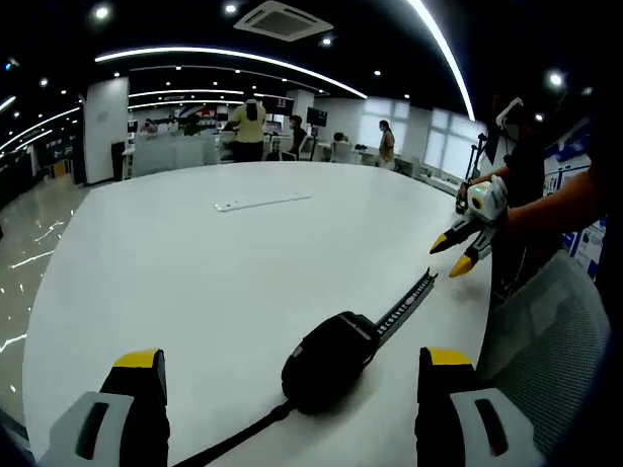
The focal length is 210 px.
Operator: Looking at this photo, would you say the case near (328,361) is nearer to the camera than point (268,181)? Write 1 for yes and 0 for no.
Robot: 1
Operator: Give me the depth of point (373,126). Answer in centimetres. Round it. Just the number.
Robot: 601
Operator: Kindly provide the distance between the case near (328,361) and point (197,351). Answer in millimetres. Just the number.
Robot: 144
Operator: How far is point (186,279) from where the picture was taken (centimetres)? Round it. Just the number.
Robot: 27
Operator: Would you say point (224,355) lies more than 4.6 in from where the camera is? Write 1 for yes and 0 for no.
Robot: 1
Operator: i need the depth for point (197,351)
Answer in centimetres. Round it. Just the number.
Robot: 18
